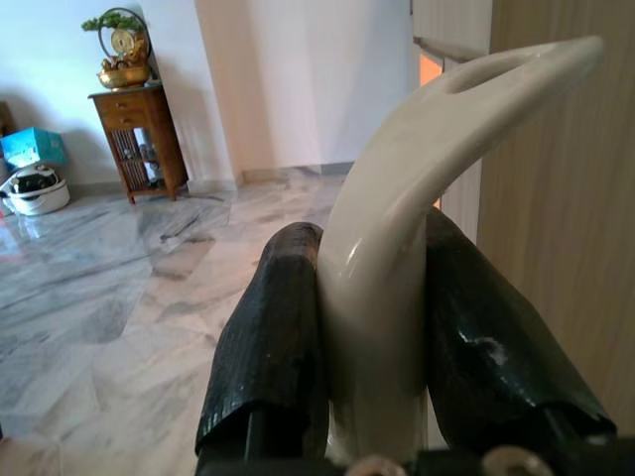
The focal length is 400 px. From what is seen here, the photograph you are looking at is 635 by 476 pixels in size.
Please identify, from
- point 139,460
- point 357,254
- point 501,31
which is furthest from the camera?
point 139,460

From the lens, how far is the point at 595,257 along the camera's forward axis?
514 millimetres

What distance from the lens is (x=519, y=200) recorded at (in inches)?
19.68

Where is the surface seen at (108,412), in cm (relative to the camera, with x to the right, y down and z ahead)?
(-54.8, 46.8, 105.1)

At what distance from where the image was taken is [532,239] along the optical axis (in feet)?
1.711

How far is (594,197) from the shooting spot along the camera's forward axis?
0.481 metres

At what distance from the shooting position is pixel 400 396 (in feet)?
0.233

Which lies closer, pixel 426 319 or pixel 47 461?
pixel 426 319

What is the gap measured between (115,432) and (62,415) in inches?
7.79

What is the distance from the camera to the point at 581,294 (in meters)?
0.542

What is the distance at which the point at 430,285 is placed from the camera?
0.067 m

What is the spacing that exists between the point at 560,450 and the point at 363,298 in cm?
4.1

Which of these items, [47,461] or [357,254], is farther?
[47,461]

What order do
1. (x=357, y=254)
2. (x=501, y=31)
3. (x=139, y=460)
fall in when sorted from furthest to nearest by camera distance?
(x=139, y=460) > (x=501, y=31) > (x=357, y=254)

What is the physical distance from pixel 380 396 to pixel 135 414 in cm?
115.9

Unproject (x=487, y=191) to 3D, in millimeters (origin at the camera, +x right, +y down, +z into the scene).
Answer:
(213, -52, 503)

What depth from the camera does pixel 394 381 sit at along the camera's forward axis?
0.227 ft

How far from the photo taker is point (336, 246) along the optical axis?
69mm

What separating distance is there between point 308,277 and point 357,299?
1.2cm

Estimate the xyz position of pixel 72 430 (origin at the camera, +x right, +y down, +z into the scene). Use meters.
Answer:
(-0.616, 0.497, 1.009)

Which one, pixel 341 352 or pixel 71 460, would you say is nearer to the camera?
pixel 341 352
